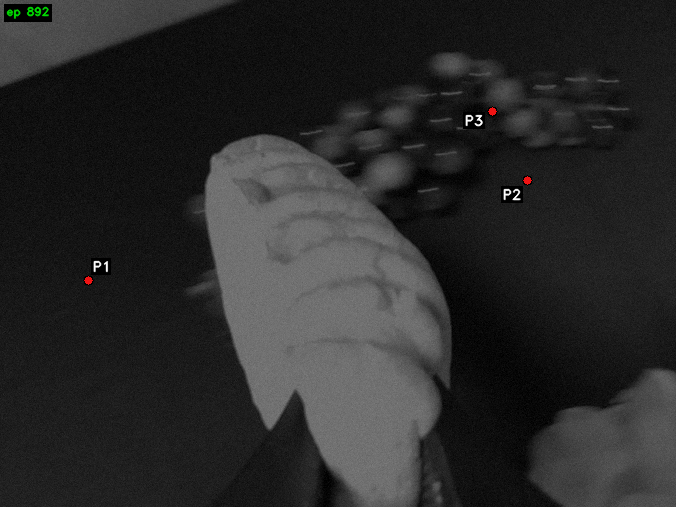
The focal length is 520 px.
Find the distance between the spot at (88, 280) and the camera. approximately 29.0cm
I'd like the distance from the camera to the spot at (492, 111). approximately 30.5cm
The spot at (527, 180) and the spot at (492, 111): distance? approximately 4.7cm
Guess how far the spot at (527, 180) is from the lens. approximately 28.9cm
